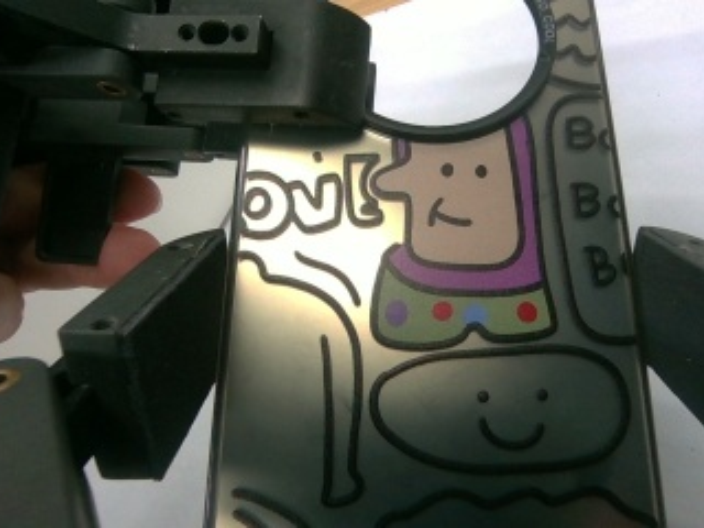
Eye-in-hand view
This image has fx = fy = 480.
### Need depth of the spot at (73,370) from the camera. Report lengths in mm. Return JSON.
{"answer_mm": 68}

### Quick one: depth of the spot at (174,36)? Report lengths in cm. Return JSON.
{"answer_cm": 9.0}

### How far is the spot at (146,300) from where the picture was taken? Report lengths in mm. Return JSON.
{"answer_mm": 72}

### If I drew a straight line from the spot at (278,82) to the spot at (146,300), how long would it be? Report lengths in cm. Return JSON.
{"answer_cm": 4.7}

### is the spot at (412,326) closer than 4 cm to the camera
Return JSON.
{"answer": false}

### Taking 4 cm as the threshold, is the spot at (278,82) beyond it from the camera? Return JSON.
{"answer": true}

